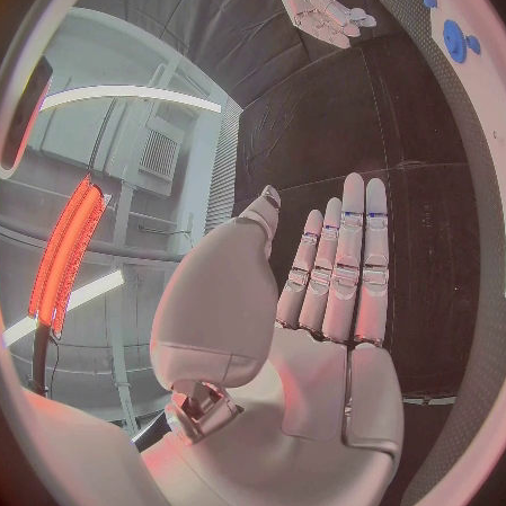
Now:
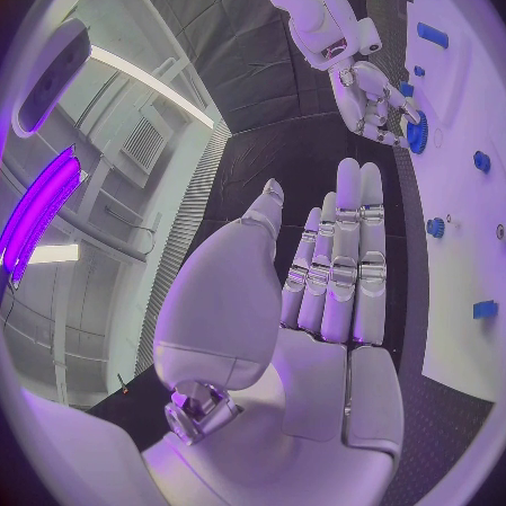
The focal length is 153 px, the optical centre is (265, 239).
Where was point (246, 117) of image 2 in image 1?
[253, 86]
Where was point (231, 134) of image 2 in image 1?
[242, 109]
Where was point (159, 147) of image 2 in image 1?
[175, 151]
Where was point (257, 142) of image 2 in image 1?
[272, 106]
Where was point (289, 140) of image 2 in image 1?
[305, 91]
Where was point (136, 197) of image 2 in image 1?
[166, 206]
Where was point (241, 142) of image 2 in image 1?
[255, 112]
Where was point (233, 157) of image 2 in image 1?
[251, 130]
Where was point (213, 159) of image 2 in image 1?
[230, 141]
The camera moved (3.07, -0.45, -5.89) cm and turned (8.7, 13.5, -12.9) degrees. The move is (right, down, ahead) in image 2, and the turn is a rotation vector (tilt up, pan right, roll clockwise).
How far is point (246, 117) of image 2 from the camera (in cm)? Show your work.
Match in image 1: (253, 86)
Lens distortion: too large to triangulate
Depth ≈ 116.2 cm
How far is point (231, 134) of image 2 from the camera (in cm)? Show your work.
Match in image 1: (242, 109)
Lens distortion: too large to triangulate
Depth ≈ 136.4 cm
